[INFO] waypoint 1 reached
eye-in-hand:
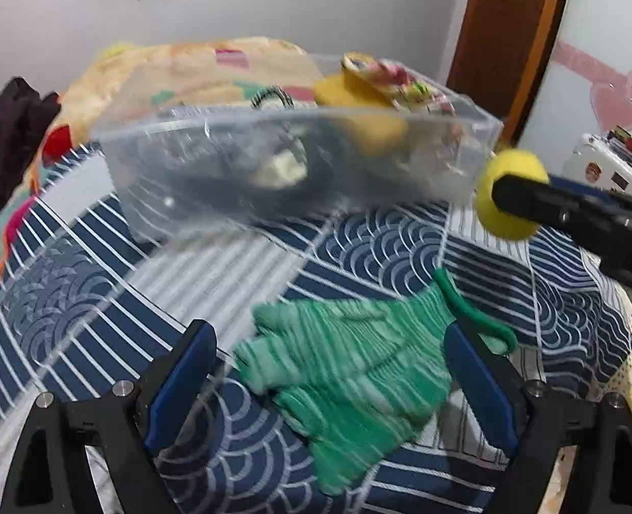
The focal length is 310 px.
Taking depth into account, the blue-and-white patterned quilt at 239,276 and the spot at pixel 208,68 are 213 mm apart.
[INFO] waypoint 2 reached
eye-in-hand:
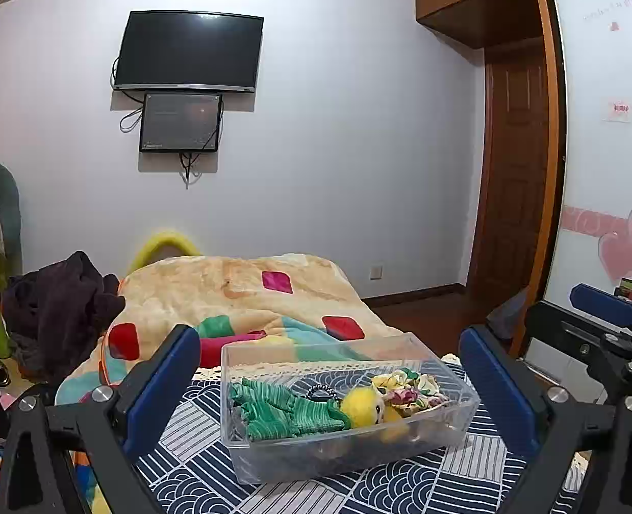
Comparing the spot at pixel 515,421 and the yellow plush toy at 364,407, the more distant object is the yellow plush toy at 364,407.
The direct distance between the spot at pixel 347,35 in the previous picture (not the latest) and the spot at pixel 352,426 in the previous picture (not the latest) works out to 1890 mm.
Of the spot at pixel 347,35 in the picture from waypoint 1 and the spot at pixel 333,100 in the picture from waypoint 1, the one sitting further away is the spot at pixel 347,35 in the picture from waypoint 1.
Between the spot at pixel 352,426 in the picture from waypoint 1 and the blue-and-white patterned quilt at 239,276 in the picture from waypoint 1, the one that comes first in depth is the spot at pixel 352,426 in the picture from waypoint 1.
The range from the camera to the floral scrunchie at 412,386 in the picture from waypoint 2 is 297 mm.
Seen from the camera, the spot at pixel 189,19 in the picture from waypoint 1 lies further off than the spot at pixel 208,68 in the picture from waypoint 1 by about 794 mm.
